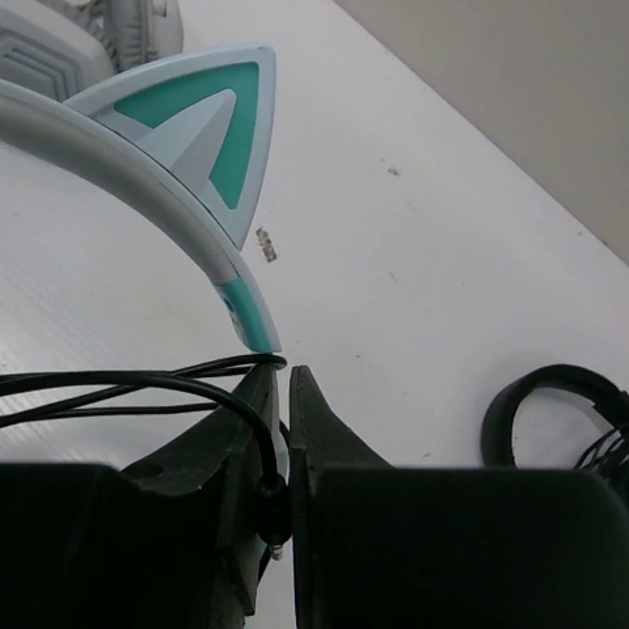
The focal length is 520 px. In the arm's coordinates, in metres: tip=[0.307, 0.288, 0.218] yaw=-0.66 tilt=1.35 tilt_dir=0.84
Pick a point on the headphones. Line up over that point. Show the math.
Headphones: at (51, 46)
Where the gripper would land: (188, 479)
Gap right in the picture ~ -0.122 m
Gap up in the picture ~ 0.239 m
Picture right, in the arm's axes = (cos(yaw), sin(yaw)) = (cos(-0.66), sin(-0.66)) = (0.790, -0.613)
Picture up, in the arm's axes = (-sin(yaw), cos(yaw)) = (0.613, 0.790)
Move = gap right * picture right + gap up * picture up = -0.122 * (0.790, -0.613) + 0.239 * (0.613, 0.790) = (0.050, 0.264) m
Target = tip + move = (0.307, 0.288) + (0.050, 0.264) = (0.357, 0.552) m
Length of the move = sqrt(0.050**2 + 0.264**2) = 0.269 m
Lined up before moving (within 0.02 m)? 0.269 >= 0.02, so no
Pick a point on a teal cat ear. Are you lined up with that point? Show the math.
Teal cat ear: at (198, 110)
Where the gripper would land: (188, 479)
Gap right in the picture ~ -0.035 m
Gap up in the picture ~ 0.050 m
Picture right, in the arm's axes = (cos(yaw), sin(yaw)) = (cos(-0.66), sin(-0.66)) = (0.790, -0.613)
Picture up, in the arm's axes = (-sin(yaw), cos(yaw)) = (0.613, 0.790)
Move = gap right * picture right + gap up * picture up = -0.035 * (0.790, -0.613) + 0.050 * (0.613, 0.790) = (0.003, 0.061) m
Target = tip + move = (0.307, 0.288) + (0.003, 0.061) = (0.310, 0.349) m
Length of the move = sqrt(0.003**2 + 0.061**2) = 0.061 m
Lined up (within 0.02 m)? 0.061 >= 0.02, so no
